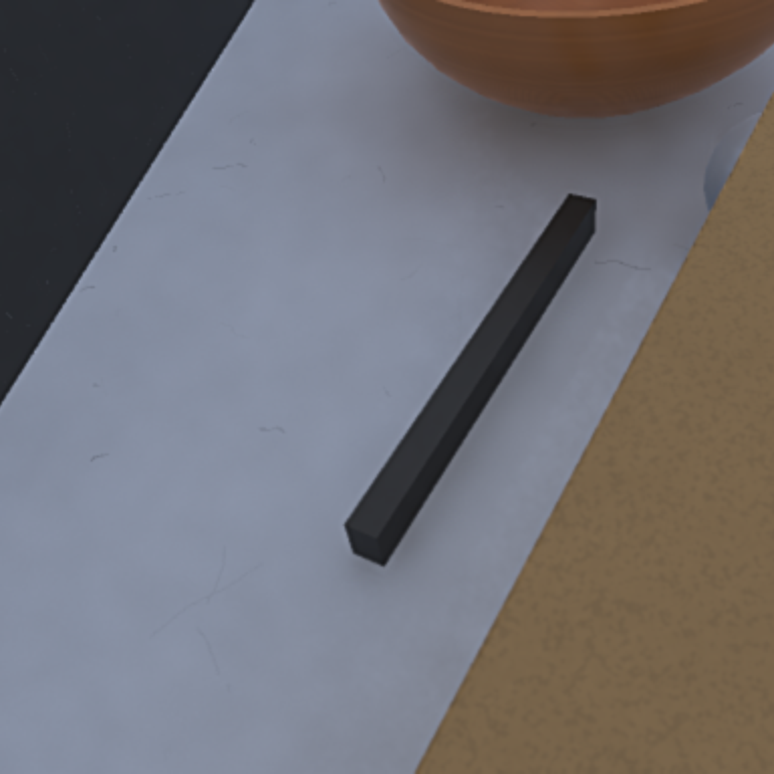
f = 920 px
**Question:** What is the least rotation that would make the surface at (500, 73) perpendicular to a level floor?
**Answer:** ~25°.

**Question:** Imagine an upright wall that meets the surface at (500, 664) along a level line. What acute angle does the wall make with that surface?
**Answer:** ~90°.

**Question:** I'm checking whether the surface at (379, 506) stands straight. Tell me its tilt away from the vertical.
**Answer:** ~89°.

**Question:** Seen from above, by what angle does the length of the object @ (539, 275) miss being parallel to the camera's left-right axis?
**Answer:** ~60°.

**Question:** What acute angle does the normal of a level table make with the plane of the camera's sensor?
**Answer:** ~47°.

